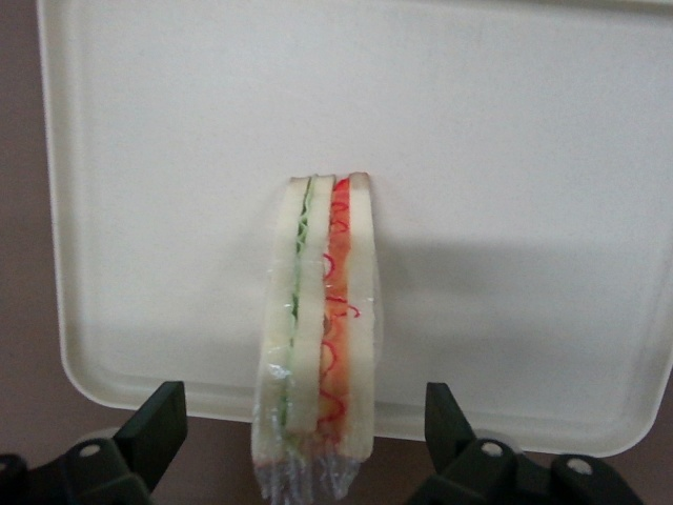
- the tray near x=508, y=125 alignment move from the gripper axis: Right 108 mm; up 114 mm.
- the tray near x=508, y=125 depth: 228 mm.
